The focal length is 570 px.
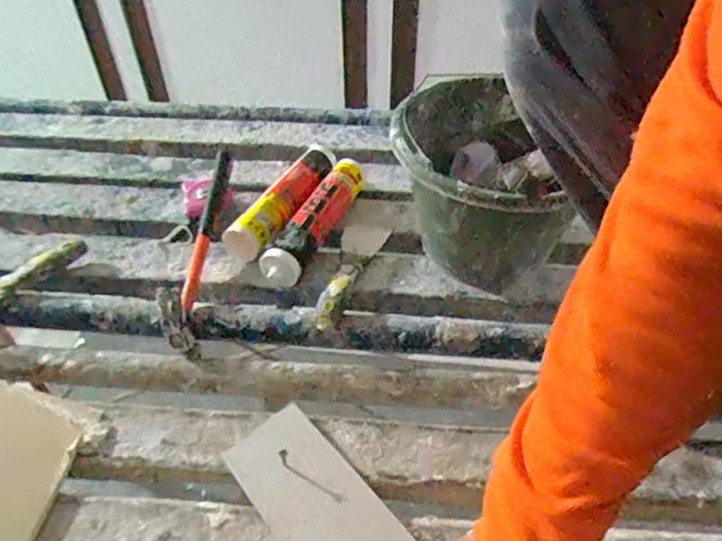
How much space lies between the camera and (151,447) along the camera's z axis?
1.826 ft

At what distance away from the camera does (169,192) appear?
2.727 ft

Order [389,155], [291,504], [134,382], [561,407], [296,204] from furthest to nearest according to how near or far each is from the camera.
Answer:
1. [389,155]
2. [296,204]
3. [134,382]
4. [291,504]
5. [561,407]

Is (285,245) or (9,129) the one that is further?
(9,129)

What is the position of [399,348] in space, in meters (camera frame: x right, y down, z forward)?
(0.043, 0.087, 0.631)

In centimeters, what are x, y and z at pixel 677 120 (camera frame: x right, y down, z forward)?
(14.8, -7.0, 26.4)

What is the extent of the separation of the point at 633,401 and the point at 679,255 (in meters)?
0.087

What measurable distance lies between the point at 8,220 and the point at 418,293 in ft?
1.911

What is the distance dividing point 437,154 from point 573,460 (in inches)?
18.50

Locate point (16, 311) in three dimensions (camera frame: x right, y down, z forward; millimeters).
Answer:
(-413, 49, 678)

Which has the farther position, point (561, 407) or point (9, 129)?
point (9, 129)

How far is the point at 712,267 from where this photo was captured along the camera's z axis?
10.41 inches

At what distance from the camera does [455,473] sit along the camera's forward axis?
1.729ft

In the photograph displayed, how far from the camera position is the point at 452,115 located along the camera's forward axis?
0.712m

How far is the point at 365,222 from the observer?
2.491 feet

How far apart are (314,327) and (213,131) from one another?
48.5cm

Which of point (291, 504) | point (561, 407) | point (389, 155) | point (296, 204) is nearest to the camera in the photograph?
point (561, 407)

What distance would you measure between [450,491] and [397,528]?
0.195ft

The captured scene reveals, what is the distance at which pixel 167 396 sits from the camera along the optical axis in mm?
601

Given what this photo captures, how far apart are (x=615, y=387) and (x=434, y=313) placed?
0.364m

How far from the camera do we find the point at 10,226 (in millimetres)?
788

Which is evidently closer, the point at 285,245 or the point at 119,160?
the point at 285,245

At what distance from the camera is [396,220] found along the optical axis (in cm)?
77.9
